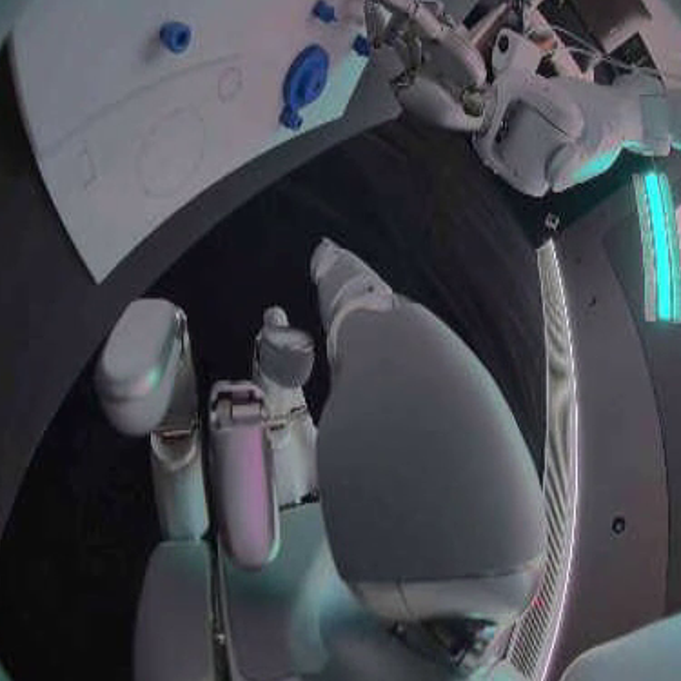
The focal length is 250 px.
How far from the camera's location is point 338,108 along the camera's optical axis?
1.083 ft

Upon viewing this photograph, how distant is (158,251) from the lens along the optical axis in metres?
0.210

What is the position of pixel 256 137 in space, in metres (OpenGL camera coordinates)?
(-0.091, 0.180, -0.227)

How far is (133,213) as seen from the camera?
14.3 centimetres

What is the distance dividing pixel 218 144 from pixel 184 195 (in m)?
0.050

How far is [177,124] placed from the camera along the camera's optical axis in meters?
0.130

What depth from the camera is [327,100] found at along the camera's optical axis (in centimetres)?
28.9

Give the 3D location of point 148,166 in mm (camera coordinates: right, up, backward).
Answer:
(-140, 105, -130)

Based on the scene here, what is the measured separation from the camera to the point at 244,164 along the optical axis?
25.0 cm

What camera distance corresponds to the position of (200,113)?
0.469 ft

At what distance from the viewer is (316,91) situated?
0.219 metres

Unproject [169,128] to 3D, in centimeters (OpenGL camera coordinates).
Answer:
(-12.2, 12.5, -12.7)

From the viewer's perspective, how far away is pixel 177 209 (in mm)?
193
